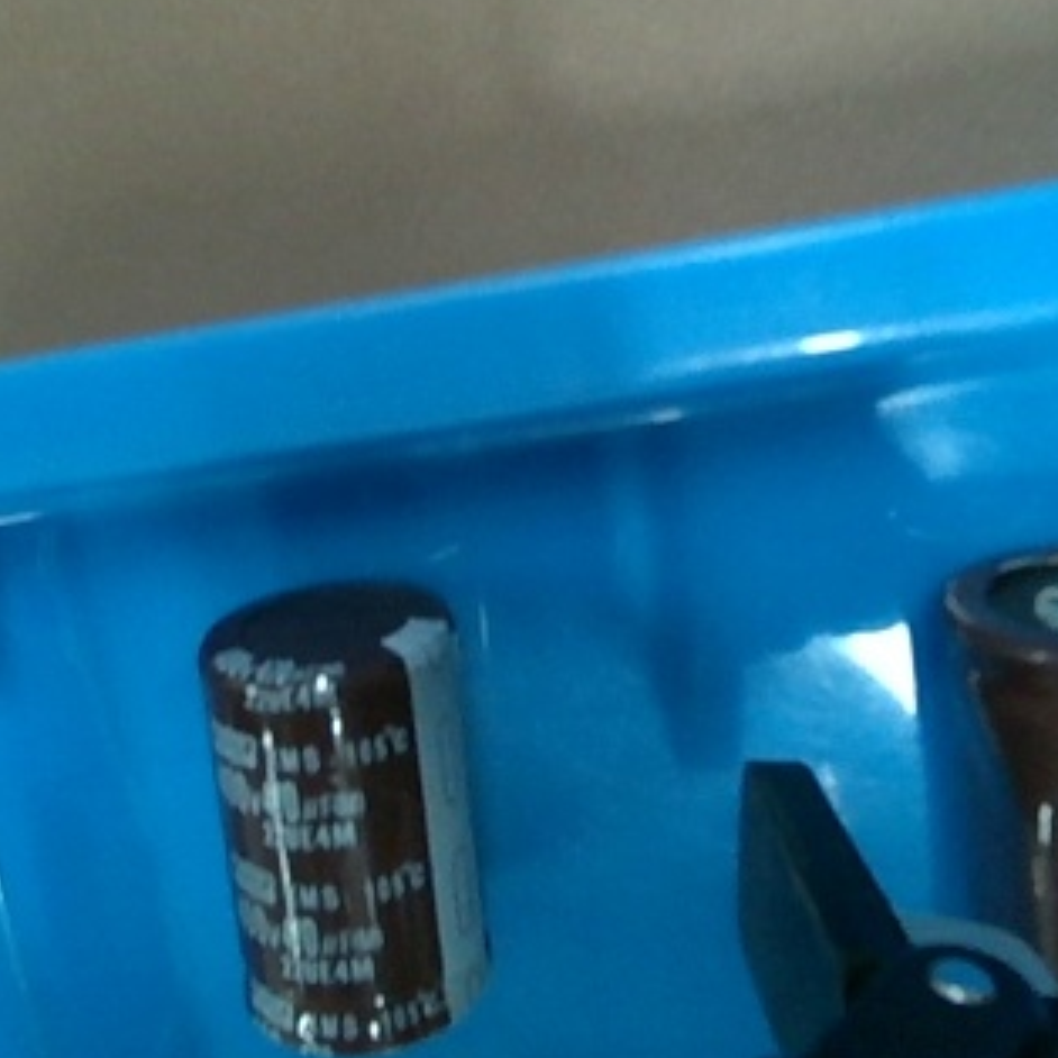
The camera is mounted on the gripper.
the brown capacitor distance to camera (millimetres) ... 141
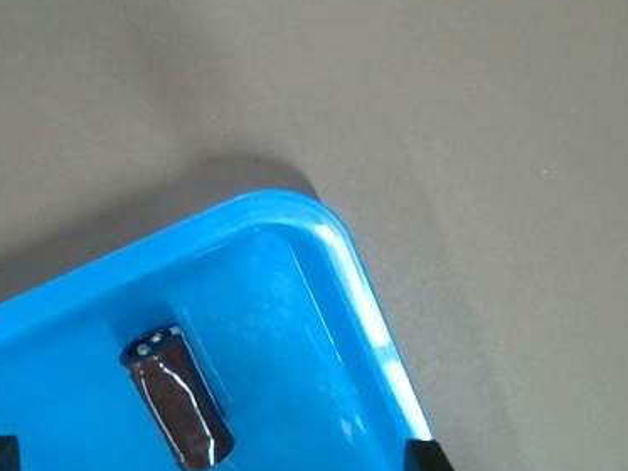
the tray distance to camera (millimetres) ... 260
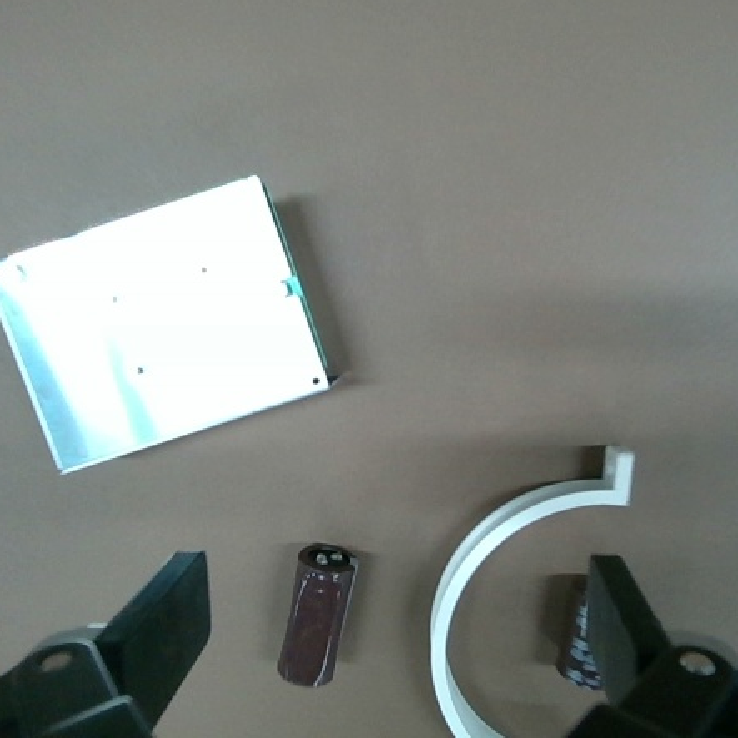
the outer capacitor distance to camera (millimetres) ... 314
